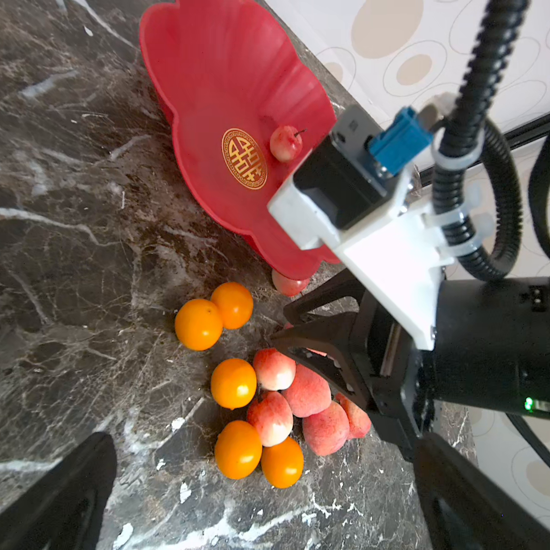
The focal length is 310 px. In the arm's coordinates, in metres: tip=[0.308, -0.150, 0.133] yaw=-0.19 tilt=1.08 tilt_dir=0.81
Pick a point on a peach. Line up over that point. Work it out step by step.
Peach: at (269, 413)
Spot straight below the gripper: (112, 427)
Offset right in the picture ≈ 0.098 m
Offset up in the picture ≈ 0.005 m
Picture right, in the arm's axes = (cos(yaw), sin(yaw)) = (cos(-0.19), sin(-0.19)) = (0.982, -0.189)
Picture up, in the arm's axes = (-sin(yaw), cos(yaw)) = (0.189, 0.982)
Move = offset right · picture right + offset up · picture up = 0.098 · (0.982, -0.189) + 0.005 · (0.189, 0.982) = (0.097, -0.014) m
New position = tip + move = (0.308, -0.150) + (0.097, -0.014) = (0.405, -0.164) m
Distance to move = √(0.097² + (-0.014)²) = 0.098 m
Lined up before moving (within 0.02 m)? 0.098 ≥ 0.02, so no
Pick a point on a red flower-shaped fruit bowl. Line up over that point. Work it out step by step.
Red flower-shaped fruit bowl: at (235, 85)
Spot straight below the gripper: (112, 427)
Offset right in the picture ≈ 0.068 m
Offset up in the picture ≈ 0.298 m
Picture right, in the arm's axes = (cos(yaw), sin(yaw)) = (cos(-0.19), sin(-0.19)) = (0.982, -0.189)
Picture up, in the arm's axes = (-sin(yaw), cos(yaw)) = (0.189, 0.982)
Move = offset right · picture right + offset up · picture up = 0.068 · (0.982, -0.189) + 0.298 · (0.189, 0.982) = (0.123, 0.280) m
New position = tip + move = (0.308, -0.150) + (0.123, 0.280) = (0.431, 0.130) m
Distance to move = √(0.123² + 0.280²) = 0.306 m
Lined up before moving (within 0.02 m)? 0.306 ≥ 0.02, so no
